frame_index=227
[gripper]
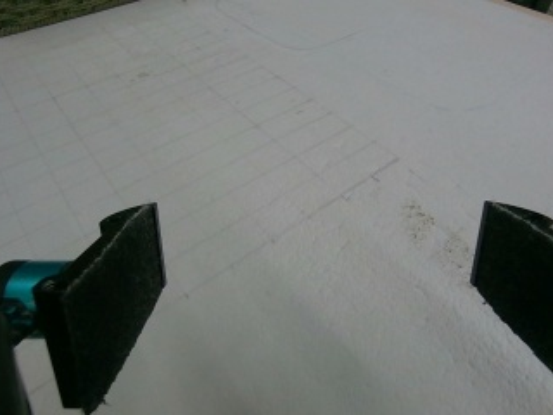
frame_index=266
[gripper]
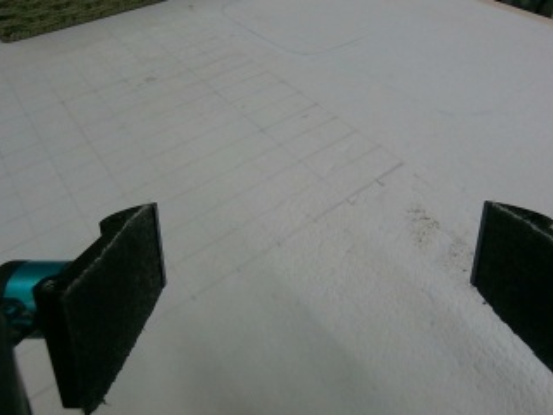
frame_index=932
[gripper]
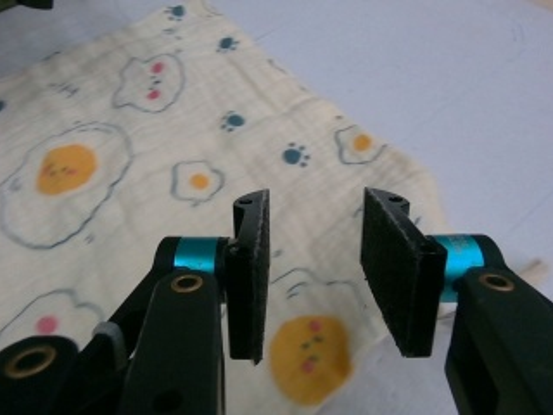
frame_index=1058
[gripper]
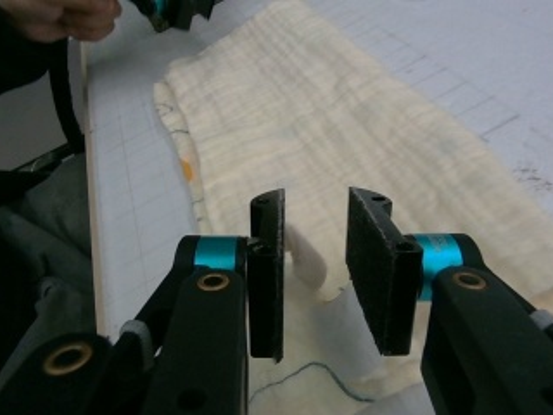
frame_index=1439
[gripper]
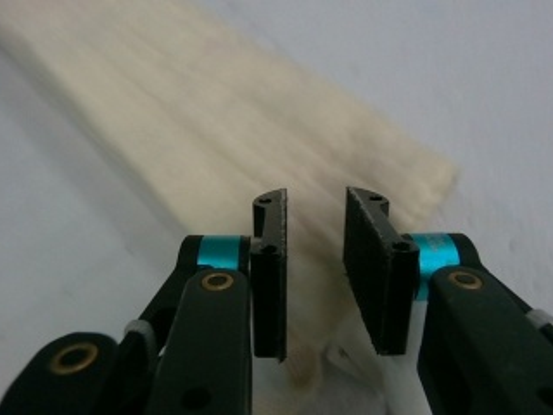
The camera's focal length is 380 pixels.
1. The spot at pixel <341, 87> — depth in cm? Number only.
14.7
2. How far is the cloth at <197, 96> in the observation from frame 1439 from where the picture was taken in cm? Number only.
14.7
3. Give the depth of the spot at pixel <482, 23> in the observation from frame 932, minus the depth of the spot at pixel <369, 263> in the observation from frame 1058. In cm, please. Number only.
16.8
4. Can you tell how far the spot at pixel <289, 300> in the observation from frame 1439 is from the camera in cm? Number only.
9.7
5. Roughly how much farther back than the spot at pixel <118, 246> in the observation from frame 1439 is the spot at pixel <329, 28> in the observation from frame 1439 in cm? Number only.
3.5
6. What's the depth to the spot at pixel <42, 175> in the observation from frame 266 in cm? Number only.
22.1
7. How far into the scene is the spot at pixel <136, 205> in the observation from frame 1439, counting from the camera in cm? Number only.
13.4
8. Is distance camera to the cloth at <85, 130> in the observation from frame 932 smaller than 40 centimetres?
Yes.
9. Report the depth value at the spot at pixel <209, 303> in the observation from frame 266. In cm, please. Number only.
16.5
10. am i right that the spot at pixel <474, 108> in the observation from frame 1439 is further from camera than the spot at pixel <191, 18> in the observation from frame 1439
No.
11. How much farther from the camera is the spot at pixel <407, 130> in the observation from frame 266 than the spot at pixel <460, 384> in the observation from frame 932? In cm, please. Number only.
17.6
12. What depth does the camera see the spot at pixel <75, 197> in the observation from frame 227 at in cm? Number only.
20.4
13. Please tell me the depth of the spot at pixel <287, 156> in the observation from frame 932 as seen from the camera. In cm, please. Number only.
20.9
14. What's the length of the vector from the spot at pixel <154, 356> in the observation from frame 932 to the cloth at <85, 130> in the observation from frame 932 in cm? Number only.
22.0
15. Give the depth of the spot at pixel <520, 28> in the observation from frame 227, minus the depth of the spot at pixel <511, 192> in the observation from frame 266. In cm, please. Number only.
13.0
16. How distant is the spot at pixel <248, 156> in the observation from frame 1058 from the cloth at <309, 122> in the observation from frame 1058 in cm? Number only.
4.6
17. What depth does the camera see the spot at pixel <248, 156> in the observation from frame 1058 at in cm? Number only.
23.8
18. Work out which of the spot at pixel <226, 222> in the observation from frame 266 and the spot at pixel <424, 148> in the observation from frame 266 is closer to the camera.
spot at pixel <226, 222> in the observation from frame 266
